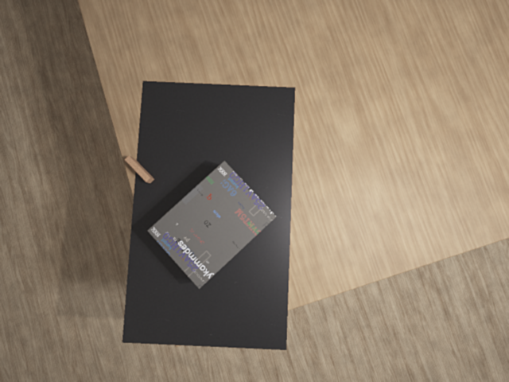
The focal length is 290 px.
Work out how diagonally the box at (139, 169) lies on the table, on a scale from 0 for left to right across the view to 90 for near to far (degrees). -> 45
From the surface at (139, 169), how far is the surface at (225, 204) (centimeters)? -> 19.6
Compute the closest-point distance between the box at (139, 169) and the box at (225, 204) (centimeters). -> 8.4
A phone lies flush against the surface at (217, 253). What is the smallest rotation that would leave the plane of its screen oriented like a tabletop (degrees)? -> 0
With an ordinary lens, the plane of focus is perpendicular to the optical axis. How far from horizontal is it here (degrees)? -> 5
